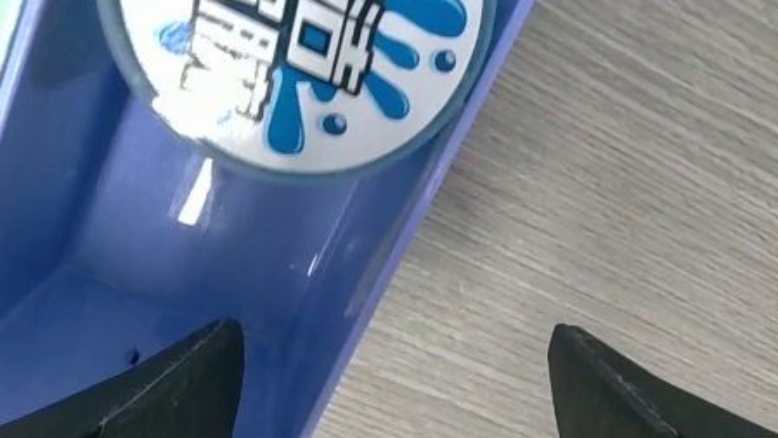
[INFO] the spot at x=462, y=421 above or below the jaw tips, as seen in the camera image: below
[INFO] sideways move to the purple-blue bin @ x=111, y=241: 8.1 cm left
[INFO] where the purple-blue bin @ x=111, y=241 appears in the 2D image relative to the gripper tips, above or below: above
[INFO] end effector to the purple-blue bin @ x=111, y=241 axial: 4.5 cm
